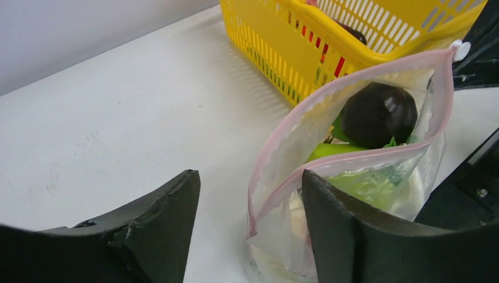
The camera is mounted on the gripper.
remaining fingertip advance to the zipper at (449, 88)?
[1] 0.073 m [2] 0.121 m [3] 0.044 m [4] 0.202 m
[1]
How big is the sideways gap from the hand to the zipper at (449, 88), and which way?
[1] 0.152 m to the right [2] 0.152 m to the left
[1]
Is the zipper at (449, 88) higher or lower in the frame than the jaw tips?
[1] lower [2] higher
[2]
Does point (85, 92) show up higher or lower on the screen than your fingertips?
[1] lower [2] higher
[2]
